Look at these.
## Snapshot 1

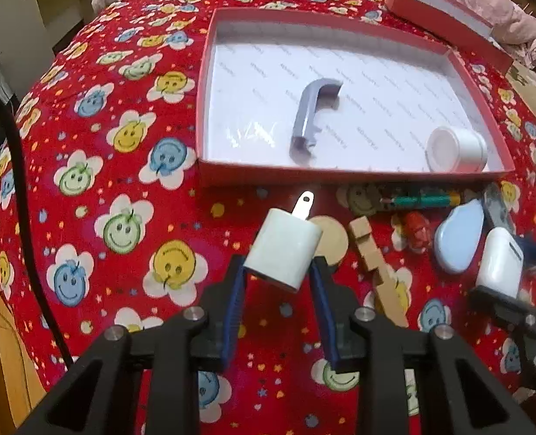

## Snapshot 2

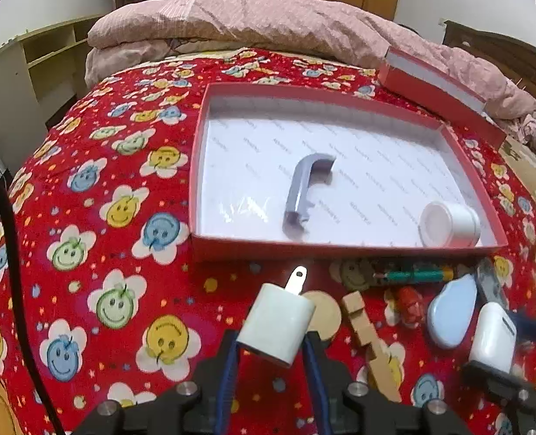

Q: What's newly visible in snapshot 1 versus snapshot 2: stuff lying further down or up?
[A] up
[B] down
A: [B] down
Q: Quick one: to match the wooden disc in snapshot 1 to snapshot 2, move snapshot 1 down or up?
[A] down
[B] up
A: [A] down
